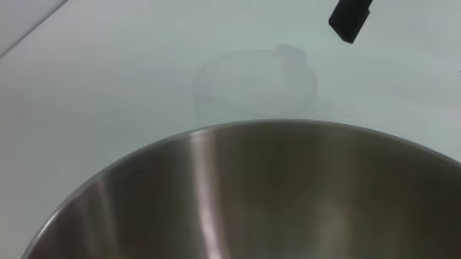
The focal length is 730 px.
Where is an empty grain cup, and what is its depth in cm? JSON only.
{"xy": [255, 89], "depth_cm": 54.9}
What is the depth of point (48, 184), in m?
0.474
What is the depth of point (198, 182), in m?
0.373
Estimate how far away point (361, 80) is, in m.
0.551
